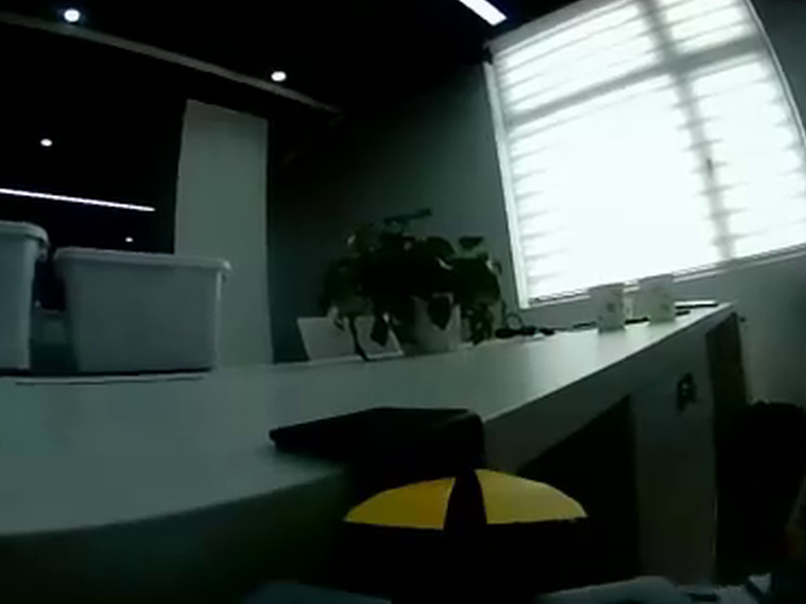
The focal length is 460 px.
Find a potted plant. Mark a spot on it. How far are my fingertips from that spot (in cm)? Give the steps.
Where the fingertips would meet: at (457, 432), depth ≈ 12.4 cm
Potted plant: at (424, 287), depth ≈ 99.0 cm
Forward = object depth − fingertip depth = 99.0 − 12.4 = 86.6 cm
Right of the fingertips ≈ -8.7 cm
Down from the fingertips ≈ 2.0 cm
Distance = √(forward² + right² + down²) = √(86.6² + (-8.7)² + 2.0²) = 87.1 cm
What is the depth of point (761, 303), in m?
1.834
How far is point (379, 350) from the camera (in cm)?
107.1
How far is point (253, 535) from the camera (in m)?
0.074
